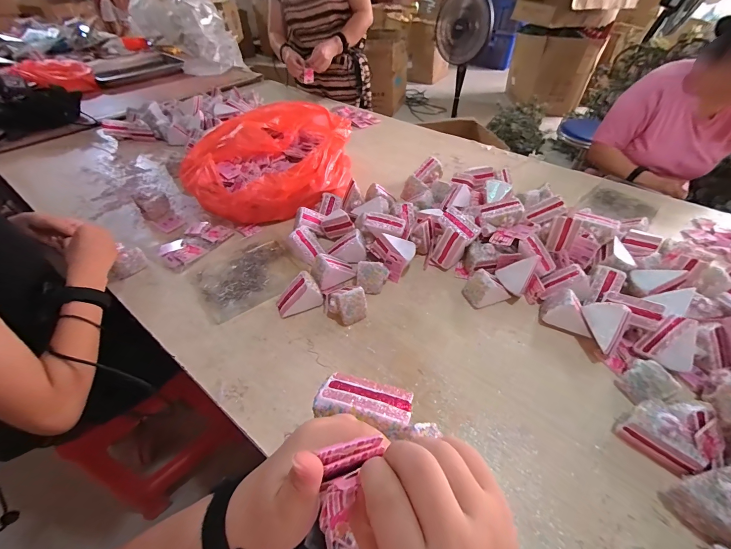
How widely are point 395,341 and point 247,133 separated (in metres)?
0.69

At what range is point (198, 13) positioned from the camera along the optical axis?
75.99 inches

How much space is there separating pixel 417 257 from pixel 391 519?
0.63 metres

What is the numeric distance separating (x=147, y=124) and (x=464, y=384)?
1.29m

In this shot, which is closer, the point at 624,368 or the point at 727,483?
the point at 727,483

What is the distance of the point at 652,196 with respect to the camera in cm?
93.3

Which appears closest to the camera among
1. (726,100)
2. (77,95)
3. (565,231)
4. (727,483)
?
(727,483)

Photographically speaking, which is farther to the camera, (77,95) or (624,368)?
(77,95)

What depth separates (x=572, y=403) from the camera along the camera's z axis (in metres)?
0.52

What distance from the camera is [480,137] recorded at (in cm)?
192.8

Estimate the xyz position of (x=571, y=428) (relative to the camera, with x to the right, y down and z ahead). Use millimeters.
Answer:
(318, 238, 490)

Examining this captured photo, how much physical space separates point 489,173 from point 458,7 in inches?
66.07

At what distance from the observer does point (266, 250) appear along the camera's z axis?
75.4cm

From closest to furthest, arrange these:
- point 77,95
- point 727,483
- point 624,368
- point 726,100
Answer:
point 727,483, point 624,368, point 726,100, point 77,95

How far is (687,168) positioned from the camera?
3.792ft

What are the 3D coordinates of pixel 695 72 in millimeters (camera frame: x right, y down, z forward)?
(1122, -688, 1077)

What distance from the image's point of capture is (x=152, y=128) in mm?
1107

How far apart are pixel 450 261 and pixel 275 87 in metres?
1.39

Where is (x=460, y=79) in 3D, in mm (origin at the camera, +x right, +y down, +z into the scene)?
(706, -1443, 2347)

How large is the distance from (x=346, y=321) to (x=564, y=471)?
15.66 inches

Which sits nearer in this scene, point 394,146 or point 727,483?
point 727,483

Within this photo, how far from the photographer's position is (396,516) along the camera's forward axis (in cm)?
15.4

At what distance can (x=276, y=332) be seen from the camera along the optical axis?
60.3 centimetres
